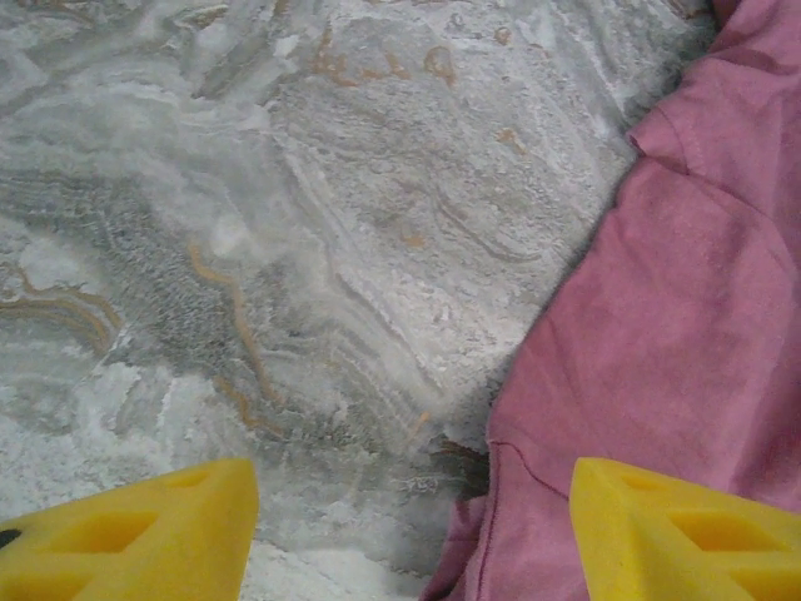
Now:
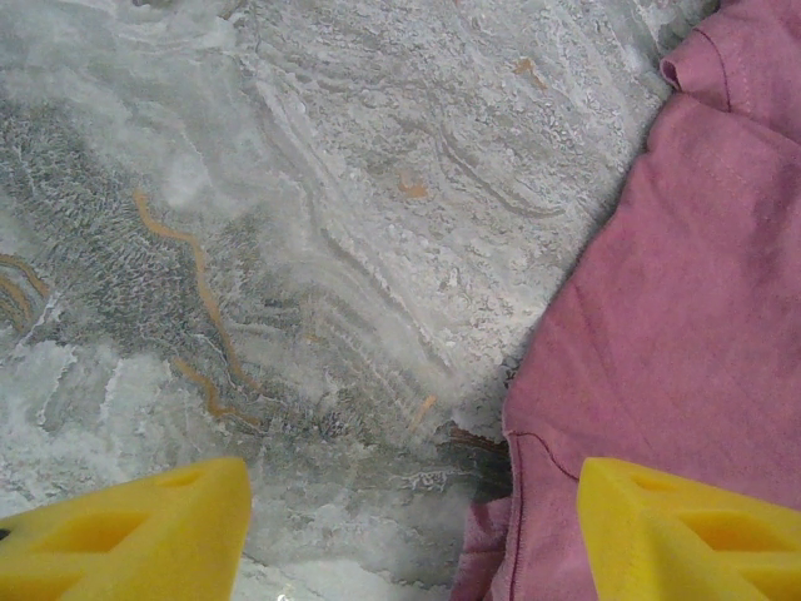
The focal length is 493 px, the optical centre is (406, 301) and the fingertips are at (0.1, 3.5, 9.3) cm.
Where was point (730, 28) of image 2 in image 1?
[684, 108]
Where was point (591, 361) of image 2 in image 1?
[562, 384]
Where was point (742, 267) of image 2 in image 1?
[698, 307]
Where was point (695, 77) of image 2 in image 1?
[656, 145]
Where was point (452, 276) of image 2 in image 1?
[444, 311]
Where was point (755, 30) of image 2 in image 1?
[704, 110]
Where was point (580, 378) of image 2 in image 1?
[552, 399]
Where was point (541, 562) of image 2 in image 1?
[508, 552]
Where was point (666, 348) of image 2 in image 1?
[628, 375]
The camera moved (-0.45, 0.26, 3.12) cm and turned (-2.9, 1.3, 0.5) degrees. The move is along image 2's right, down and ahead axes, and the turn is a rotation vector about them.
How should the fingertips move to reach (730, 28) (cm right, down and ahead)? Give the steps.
Same point in image 1: (684, 108)
Lens distortion: small
Without the rotation = (684, 108) rotated by (2.9, -1.3, -0.5) degrees = (673, 79)
Shift in x = 673 - 730 = -57 px
Pixels from centre = 673 - 406 = 267 px
Depth = (focal length * move right - pixels from centre * move ahead) / shift = (493 * (-0.45) - 267 * 3.12) / (-57) = (-221.85 - 833.04) / (-57) = -1054.89 / (-57) = 18.5 cm
Right of the camera ~ 12.3 cm
Down from the camera ~ -10.3 cm
From the fingertips = (right, down, depth) - fingertips = (12.3, -10.3, 18.5) - (0.1, 3.5, 9.3) = (12.2, -13.8, 9.2) cm
Is that point where the fingertips would close? no
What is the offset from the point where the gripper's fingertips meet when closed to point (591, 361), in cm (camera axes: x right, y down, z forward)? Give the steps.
Same point in image 1: (562, 384)
Lens distortion: small
Without the rotation = (562, 384) rotated by (2.9, -1.3, -0.5) degrees = (549, 357)
Shift in x = 549 - 591 = -42 px
Pixels from centre = 549 - 406 = 143 px
Depth = (focal length * move right - pixels from centre * move ahead) / shift = (493 * (-0.45) - 143 * 3.12) / (-42) = (-221.85 - 446.16) / (-42) = -668.01 / (-42) = 15.9 cm
Right of the camera = (x - centre x) * depth / focal length = (591 - 406) * 15.9 / 493 = 6.0 cm
Down from the camera = (y - centre y) * depth / focal length = (361 - 301) * 15.9 / 493 = 1.9 cm
From the fingertips = (right, down, depth) - fingertips = (6.0, 1.9, 15.9) - (0.1, 3.5, 9.3) = (5.9, -1.6, 6.6) cm
Is that point where the fingertips would close? no
